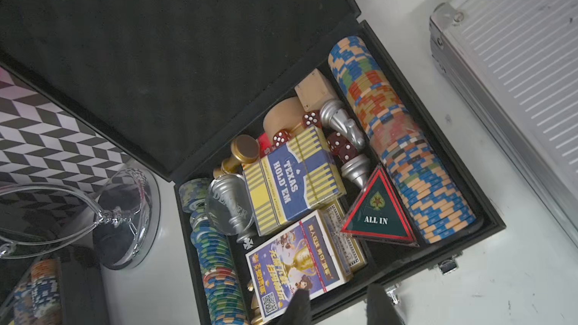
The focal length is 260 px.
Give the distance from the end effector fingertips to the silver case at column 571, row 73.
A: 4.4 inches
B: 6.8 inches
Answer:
B
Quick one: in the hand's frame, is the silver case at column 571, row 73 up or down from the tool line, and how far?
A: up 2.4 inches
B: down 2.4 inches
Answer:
A
